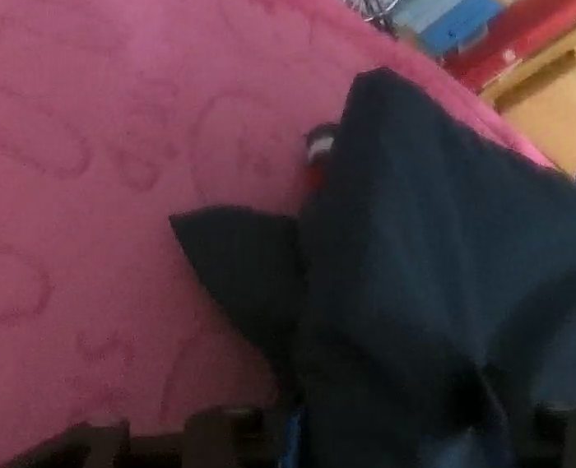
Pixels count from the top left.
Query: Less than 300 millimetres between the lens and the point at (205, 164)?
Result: Yes.
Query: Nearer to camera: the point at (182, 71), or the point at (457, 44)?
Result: The point at (182, 71).
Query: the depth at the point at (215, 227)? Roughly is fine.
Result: 189 millimetres.
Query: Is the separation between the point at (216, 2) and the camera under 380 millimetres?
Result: Yes.
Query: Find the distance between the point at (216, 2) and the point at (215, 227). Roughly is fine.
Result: 117 millimetres.
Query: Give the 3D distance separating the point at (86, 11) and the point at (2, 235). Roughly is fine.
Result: 94 millimetres.
